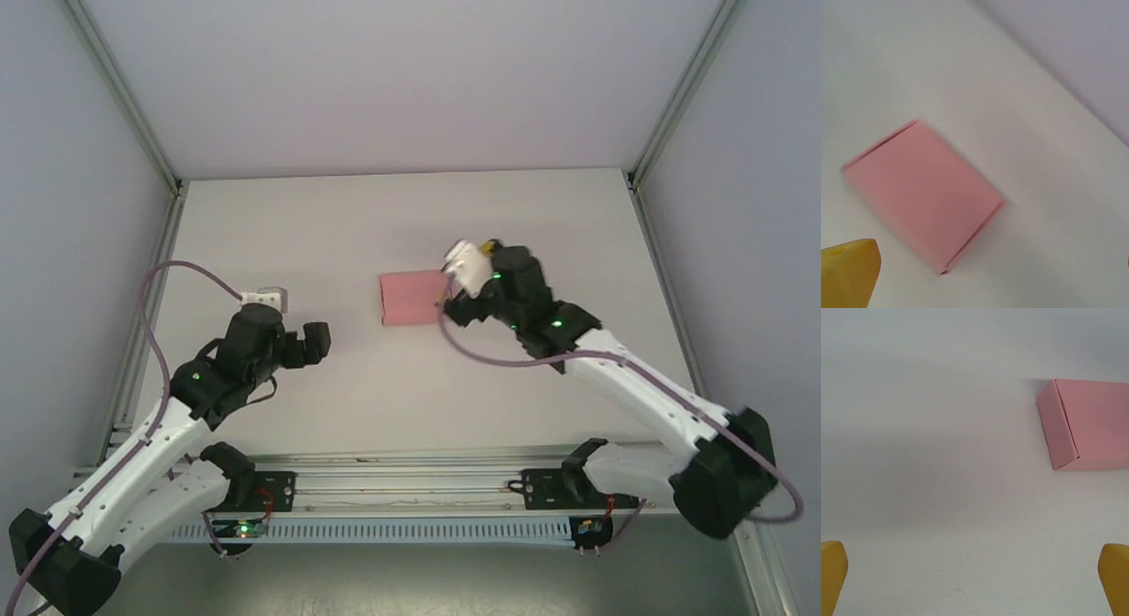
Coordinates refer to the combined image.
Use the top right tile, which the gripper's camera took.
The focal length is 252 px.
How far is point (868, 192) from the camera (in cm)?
25.3
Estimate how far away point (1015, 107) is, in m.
0.451
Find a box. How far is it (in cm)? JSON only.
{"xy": [923, 192], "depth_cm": 26.9}
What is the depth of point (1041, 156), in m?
0.418
